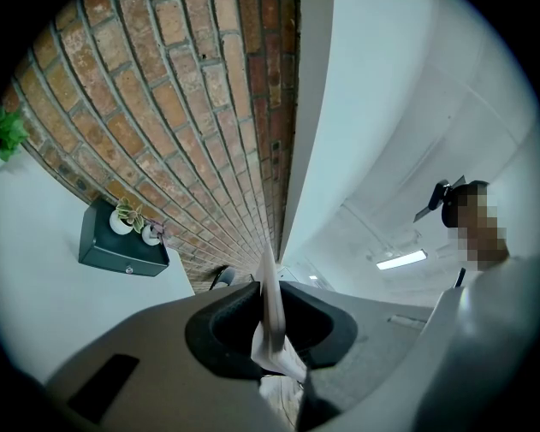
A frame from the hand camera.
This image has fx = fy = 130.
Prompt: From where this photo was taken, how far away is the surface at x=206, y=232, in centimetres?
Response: 62.9 centimetres

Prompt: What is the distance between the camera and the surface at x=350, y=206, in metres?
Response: 2.138 metres

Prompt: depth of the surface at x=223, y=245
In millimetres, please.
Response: 859 millimetres

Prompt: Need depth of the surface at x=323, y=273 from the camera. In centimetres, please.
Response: 315.8 centimetres

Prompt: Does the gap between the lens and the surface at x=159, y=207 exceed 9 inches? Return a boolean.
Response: true

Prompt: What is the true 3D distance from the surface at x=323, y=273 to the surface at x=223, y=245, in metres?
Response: 3.175 metres

